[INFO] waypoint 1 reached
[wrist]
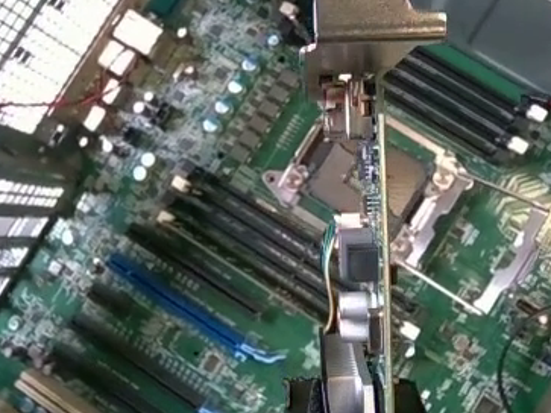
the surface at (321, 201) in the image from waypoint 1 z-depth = 33.9 centimeters.
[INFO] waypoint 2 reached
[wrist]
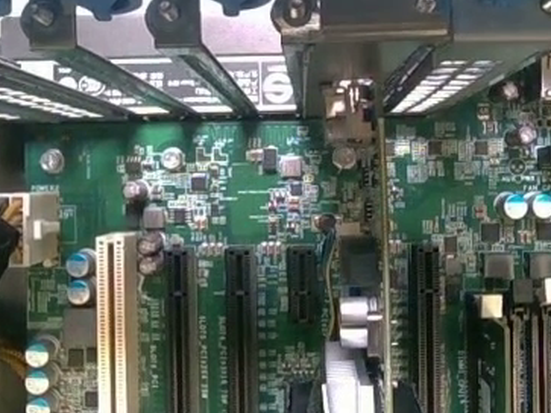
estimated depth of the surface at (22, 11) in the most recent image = 9.6 centimeters.
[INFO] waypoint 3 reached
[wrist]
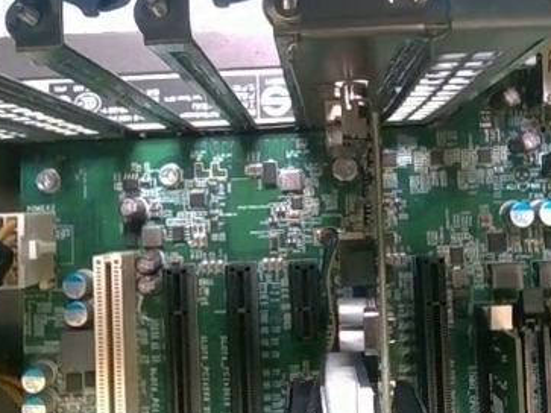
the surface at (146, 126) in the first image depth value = 35.5 centimeters.
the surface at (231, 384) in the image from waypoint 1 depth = 34.3 centimeters.
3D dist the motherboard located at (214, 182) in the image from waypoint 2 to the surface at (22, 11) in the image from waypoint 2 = 11.5 centimeters.
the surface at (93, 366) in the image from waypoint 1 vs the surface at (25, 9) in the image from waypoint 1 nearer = The surface at (25, 9) in the image from waypoint 1.
